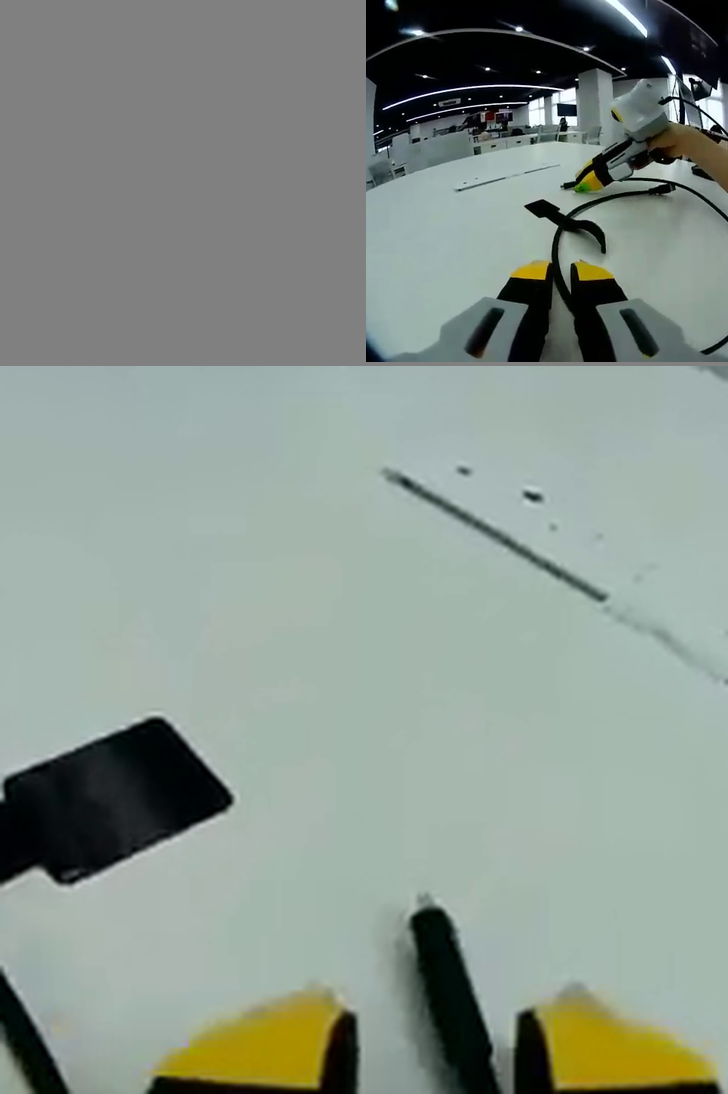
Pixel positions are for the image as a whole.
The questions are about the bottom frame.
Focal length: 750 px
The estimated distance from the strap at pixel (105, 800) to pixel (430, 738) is 8.4 cm.
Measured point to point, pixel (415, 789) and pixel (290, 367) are 37.8 cm apart.
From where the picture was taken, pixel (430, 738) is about 19.7 cm away.
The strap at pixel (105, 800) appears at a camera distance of 16.5 cm.
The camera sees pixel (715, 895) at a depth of 16.5 cm.
